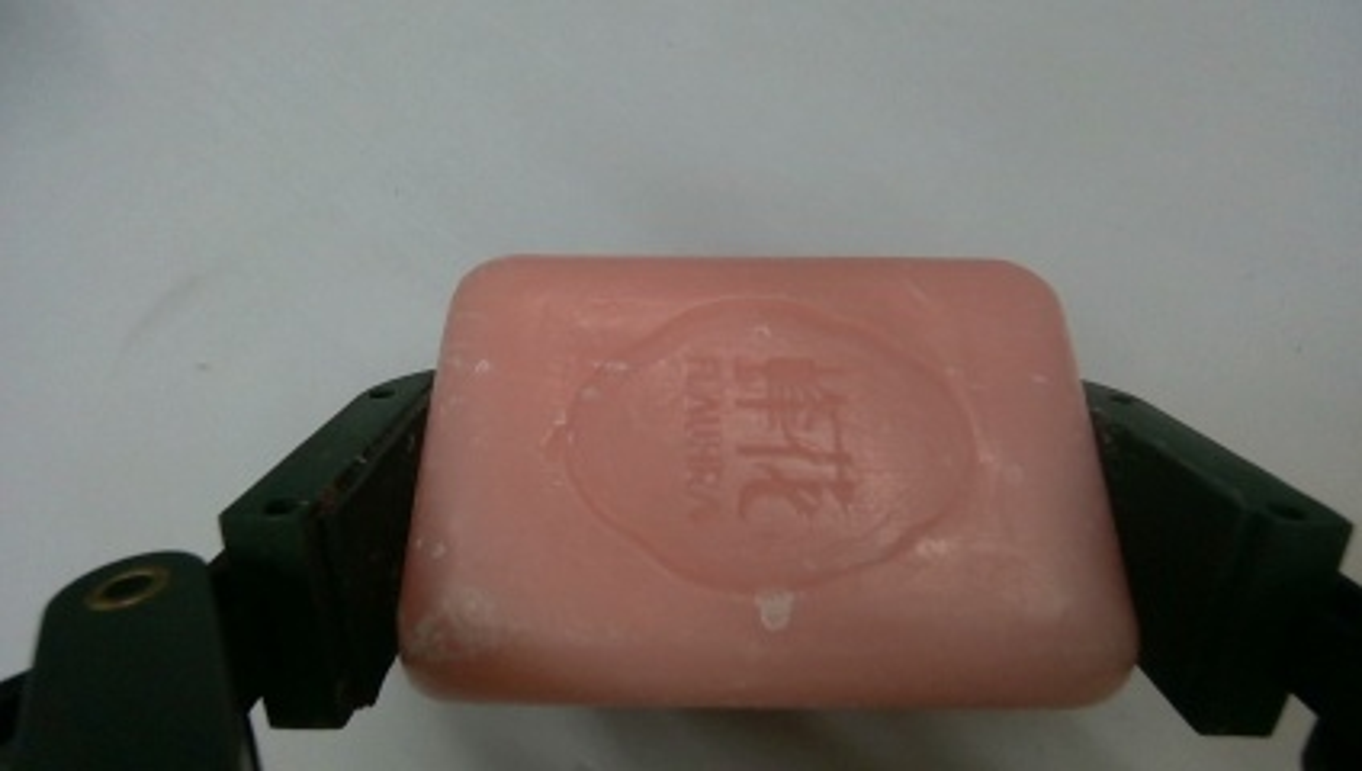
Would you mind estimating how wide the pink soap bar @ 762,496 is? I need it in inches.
1.9 inches
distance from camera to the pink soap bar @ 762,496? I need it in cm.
7.1 centimetres
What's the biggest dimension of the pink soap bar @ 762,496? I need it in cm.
7.3 centimetres
